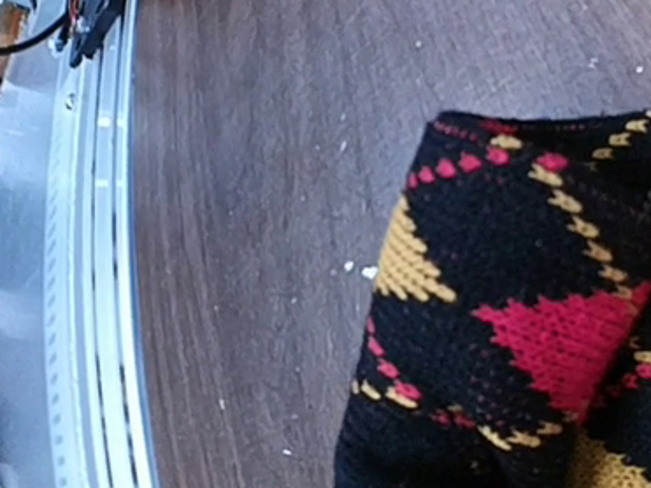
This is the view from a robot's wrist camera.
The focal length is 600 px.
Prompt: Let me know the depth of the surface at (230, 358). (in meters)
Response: I'd say 0.155 m.

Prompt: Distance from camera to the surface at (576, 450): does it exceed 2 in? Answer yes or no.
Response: Yes

